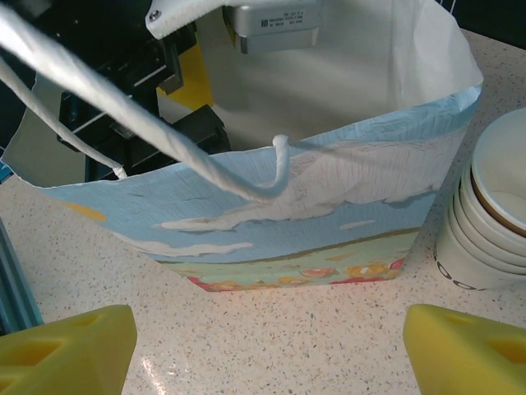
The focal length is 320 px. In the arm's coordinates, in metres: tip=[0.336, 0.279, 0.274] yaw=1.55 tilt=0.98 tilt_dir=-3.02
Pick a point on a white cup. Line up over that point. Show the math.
White cup: at (464, 271)
Going straight down, the gripper lands at: (324, 361)
Gap right in the picture ≈ 0.123 m
Gap up in the picture ≈ 0.061 m
Picture right, in the arm's axes = (cos(yaw), sin(yaw)) = (cos(1.55), sin(1.55)) = (0.021, 1.000)
Picture up, in the arm's axes = (-sin(yaw), cos(yaw)) = (-1.000, 0.021)
Move = gap right × picture right + gap up × picture up = 0.123 × (0.021, 1.000) + 0.061 × (-1.000, 0.021) = (-0.058, 0.124) m
Target = tip + move = (0.336, 0.279) + (-0.058, 0.124) = (0.278, 0.403) m
Distance to move = √((-0.058)² + 0.124²) = 0.137 m
Already lined up (within 0.02 m)? 0.137 ≥ 0.02, so no
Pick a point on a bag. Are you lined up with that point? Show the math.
Bag: at (373, 104)
Going straight down, the gripper lands at: (324, 361)
Gap right in the picture ≈ 0.062 m
Gap up in the picture ≈ 0.169 m
Picture right, in the arm's axes = (cos(yaw), sin(yaw)) = (cos(1.55), sin(1.55)) = (0.021, 1.000)
Picture up, in the arm's axes = (-sin(yaw), cos(yaw)) = (-1.000, 0.021)
Move = gap right × picture right + gap up × picture up = 0.062 × (0.021, 1.000) + 0.169 × (-1.000, 0.021) = (-0.168, 0.066) m
Target = tip + move = (0.336, 0.279) + (-0.168, 0.066) = (0.168, 0.345) m
Distance to move = √((-0.168)² + 0.066²) = 0.180 m
Lined up (within 0.02 m)? 0.180 ≥ 0.02, so no
